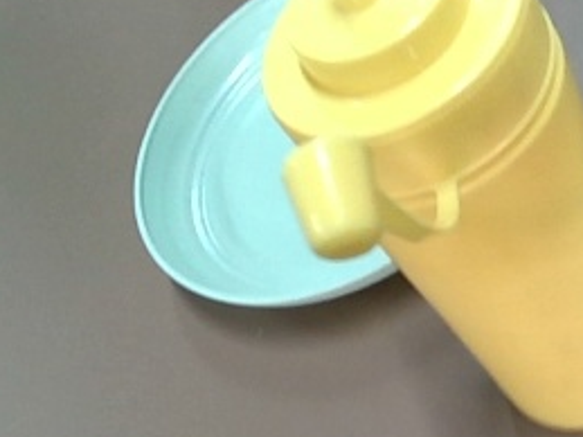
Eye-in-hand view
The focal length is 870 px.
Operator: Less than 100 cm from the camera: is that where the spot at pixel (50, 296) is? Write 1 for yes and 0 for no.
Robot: 1
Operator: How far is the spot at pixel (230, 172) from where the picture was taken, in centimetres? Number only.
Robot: 43.9
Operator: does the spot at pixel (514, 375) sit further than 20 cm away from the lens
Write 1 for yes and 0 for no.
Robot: 1
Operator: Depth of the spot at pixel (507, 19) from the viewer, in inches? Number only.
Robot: 6.5
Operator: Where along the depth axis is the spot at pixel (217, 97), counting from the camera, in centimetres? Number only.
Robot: 46.6
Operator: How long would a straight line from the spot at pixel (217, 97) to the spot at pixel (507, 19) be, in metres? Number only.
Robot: 0.310
